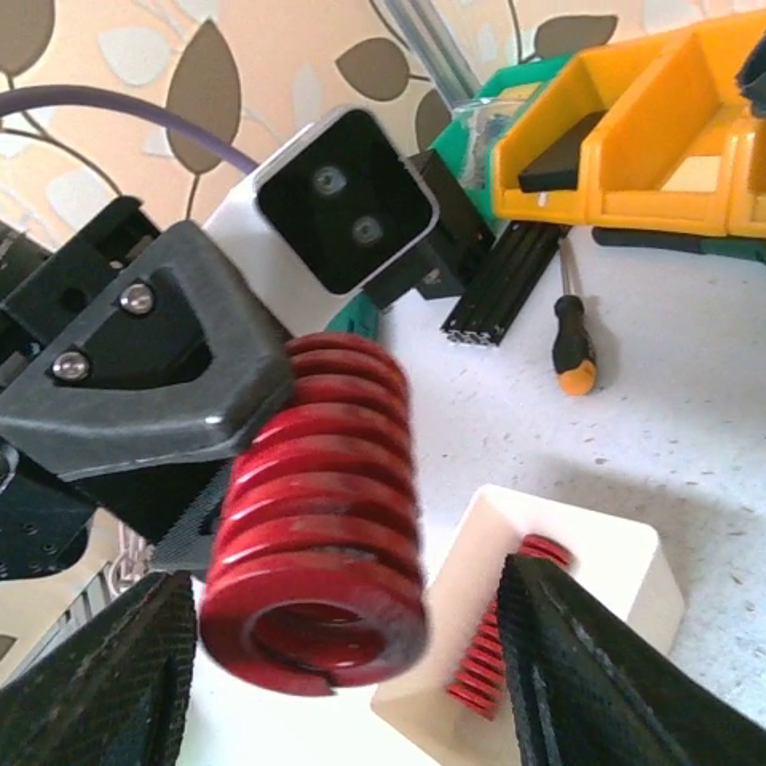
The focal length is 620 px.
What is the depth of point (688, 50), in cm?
50.5
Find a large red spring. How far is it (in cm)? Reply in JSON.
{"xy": [272, 602], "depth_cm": 7.5}
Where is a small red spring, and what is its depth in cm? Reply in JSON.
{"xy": [477, 685], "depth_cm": 34.2}
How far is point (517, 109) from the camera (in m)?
0.64
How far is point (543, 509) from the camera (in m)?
0.34
